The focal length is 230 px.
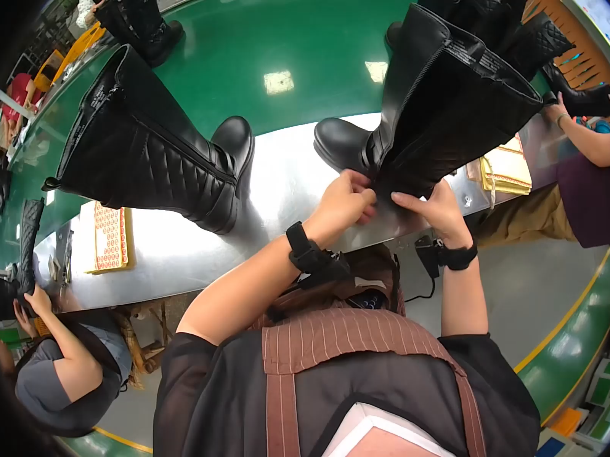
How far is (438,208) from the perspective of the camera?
28.5 centimetres

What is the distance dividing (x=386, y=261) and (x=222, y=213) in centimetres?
38.1

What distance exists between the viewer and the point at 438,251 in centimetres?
31.6

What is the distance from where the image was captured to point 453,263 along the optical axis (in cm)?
29.7

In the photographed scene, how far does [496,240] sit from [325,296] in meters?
0.89

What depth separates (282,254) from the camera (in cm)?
27.5

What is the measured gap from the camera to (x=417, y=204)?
0.30 m

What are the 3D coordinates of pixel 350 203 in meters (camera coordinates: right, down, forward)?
(0.054, -0.030, 0.275)

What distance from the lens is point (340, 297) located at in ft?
1.28

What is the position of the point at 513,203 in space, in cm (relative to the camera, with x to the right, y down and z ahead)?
(79.6, -9.3, 62.9)

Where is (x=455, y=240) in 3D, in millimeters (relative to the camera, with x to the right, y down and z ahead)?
(212, 18, 282)

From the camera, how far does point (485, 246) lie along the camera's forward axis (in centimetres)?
83.9

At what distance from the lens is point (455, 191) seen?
0.39 metres

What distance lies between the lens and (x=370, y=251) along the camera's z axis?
1.716 ft
